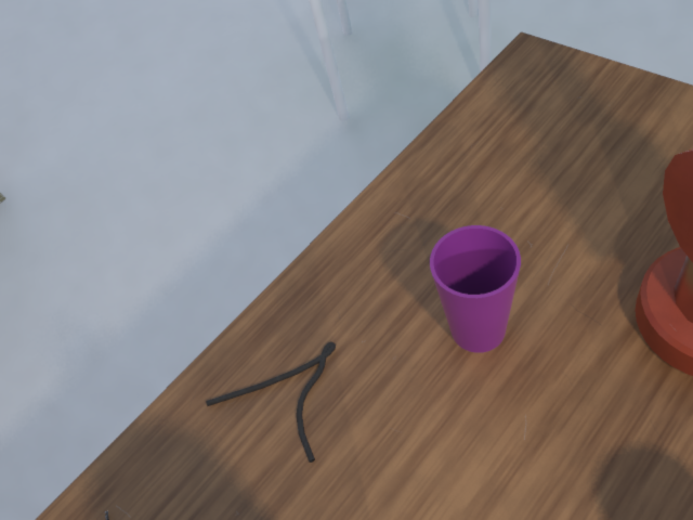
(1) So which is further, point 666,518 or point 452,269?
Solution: point 452,269
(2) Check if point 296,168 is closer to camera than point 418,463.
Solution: no
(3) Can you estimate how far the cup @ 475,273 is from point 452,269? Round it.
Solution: ~0.03 meters
